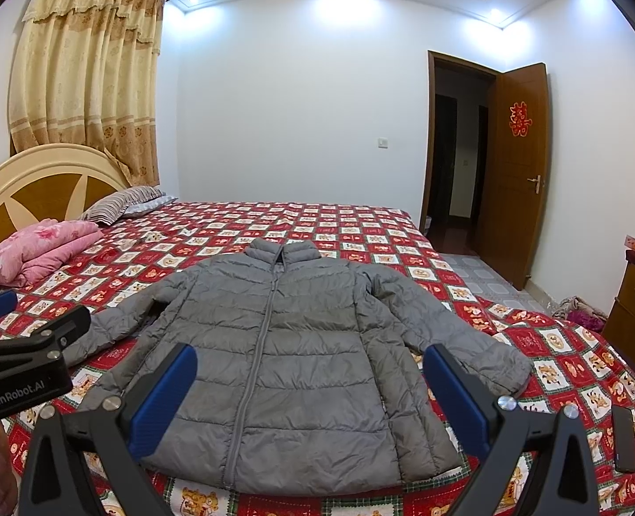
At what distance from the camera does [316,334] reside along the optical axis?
17.75 inches

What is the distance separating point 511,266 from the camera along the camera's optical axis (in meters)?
2.017

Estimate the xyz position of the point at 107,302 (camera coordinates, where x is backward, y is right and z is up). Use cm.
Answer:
(-53.6, -53.8, -10.9)

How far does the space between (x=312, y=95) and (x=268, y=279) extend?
2071 millimetres

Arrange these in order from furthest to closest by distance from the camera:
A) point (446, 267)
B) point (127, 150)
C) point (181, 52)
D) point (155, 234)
point (181, 52)
point (127, 150)
point (155, 234)
point (446, 267)

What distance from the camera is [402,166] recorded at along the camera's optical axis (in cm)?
227.6

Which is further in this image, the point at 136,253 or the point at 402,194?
the point at 402,194

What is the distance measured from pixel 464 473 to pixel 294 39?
111.29 inches

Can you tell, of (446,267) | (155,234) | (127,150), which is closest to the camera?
(446,267)

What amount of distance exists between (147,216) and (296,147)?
142.5cm

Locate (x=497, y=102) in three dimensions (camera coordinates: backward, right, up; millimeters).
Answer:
(-1933, 1799, 1561)

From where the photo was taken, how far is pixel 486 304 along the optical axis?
27.78 inches

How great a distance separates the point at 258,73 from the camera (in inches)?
79.80

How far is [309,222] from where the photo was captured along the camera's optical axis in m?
1.233

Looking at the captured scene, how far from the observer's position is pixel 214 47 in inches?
75.12

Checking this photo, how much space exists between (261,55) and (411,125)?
151.7 centimetres

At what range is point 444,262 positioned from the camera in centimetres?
83.6

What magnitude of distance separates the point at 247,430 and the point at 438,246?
2.987m

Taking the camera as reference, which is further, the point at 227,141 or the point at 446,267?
the point at 227,141

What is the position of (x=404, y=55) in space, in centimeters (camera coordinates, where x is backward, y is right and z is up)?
(-186.4, 80.5, 184.5)

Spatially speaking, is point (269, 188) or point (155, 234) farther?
point (269, 188)

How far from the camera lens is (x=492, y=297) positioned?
1793 mm

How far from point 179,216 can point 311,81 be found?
5.470 ft
